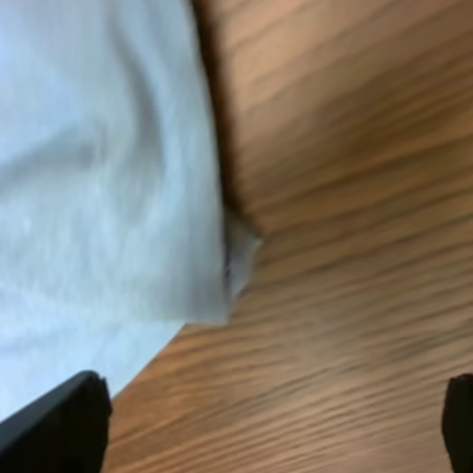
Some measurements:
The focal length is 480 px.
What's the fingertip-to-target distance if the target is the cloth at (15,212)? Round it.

Close to 14 cm.

